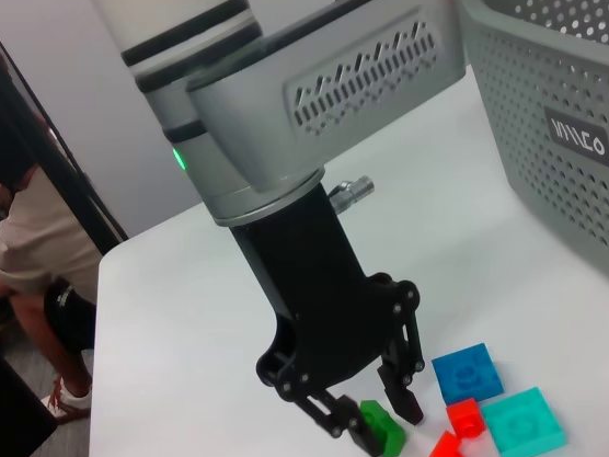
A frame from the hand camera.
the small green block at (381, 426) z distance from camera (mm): 351
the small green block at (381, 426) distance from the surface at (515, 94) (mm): 205
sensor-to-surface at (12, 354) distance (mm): 2243
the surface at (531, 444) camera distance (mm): 312
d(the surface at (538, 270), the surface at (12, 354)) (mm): 2172
